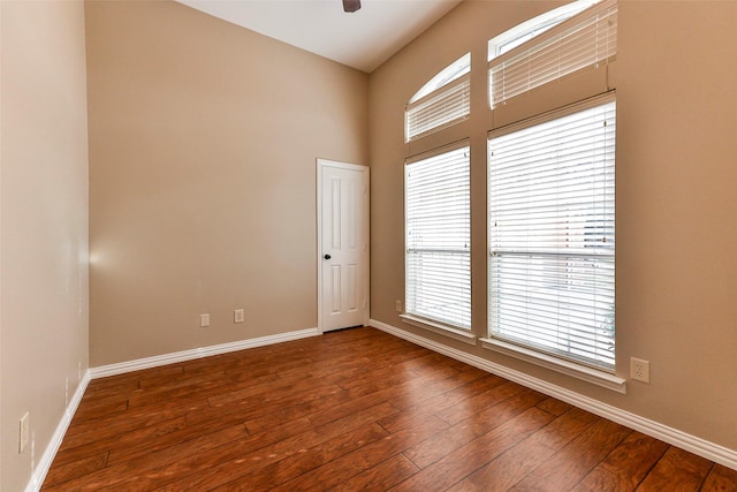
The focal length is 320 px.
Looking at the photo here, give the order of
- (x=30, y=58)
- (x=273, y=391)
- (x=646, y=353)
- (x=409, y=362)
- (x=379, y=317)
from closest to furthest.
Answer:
(x=30, y=58) → (x=646, y=353) → (x=273, y=391) → (x=409, y=362) → (x=379, y=317)

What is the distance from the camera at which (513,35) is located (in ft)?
8.61

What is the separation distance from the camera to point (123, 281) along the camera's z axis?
2.80m

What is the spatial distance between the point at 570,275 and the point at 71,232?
11.3 feet

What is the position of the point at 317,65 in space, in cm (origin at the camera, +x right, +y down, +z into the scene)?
(-61, -217, 384)

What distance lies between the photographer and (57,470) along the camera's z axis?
159cm

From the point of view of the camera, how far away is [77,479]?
1537mm

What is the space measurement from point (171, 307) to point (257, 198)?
1339 mm

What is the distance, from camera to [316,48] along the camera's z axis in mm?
3725

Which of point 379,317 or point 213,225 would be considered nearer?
point 213,225

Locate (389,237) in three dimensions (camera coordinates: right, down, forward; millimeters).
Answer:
(262, -99, 3939)

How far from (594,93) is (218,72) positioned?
129 inches

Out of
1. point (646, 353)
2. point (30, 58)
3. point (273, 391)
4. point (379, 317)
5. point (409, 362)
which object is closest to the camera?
point (30, 58)

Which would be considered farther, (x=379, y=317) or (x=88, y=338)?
(x=379, y=317)

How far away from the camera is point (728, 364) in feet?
5.34

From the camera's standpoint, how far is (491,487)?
148 centimetres

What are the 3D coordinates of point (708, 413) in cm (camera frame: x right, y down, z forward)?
(179, 88, 169)

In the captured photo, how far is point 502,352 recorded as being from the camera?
2648mm

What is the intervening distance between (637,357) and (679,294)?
1.46 feet

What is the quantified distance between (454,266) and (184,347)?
8.89ft

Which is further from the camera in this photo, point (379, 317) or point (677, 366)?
point (379, 317)

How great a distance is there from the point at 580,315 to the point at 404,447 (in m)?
1.47

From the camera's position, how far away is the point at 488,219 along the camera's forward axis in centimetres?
276
